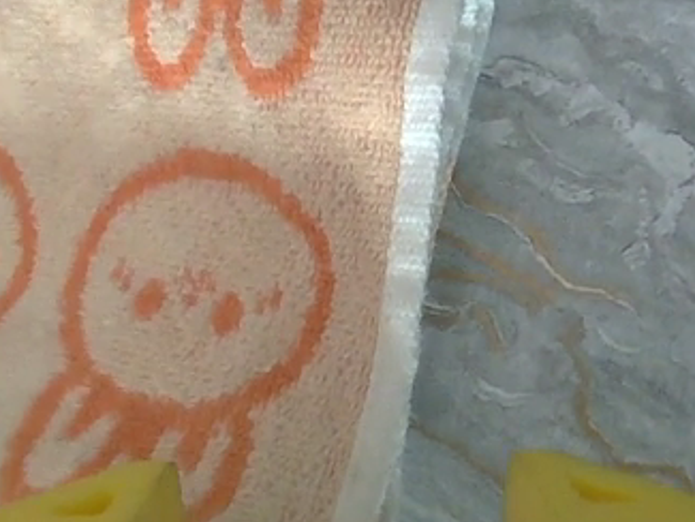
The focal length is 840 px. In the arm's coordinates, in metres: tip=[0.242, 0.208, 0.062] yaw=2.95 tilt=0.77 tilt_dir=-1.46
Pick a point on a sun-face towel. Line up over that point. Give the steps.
Sun-face towel: pixel (35, 200)
Going straight down, the gripper lands at: (409, 478)
Error right in the image ≈ -0.066 m
Error up in the image ≈ 0.048 m
Image right, in the arm's axes = (cos(yaw), sin(yaw)) = (cos(2.95), sin(2.95)) = (-0.982, 0.190)
Image up, in the arm's axes = (-sin(yaw), cos(yaw)) = (-0.190, -0.982)
Move = error right × image right + error up × image up = -0.066 × (-0.982, 0.190) + 0.048 × (-0.190, -0.982) = (0.056, -0.060) m
Target = tip + move = (0.242, 0.208) + (0.056, -0.060) = (0.298, 0.148) m
Length of the move = √(0.056² + (-0.060)²) = 0.082 m
Lined up to begin with (within 0.02 m)? 0.082 ≥ 0.02, so no
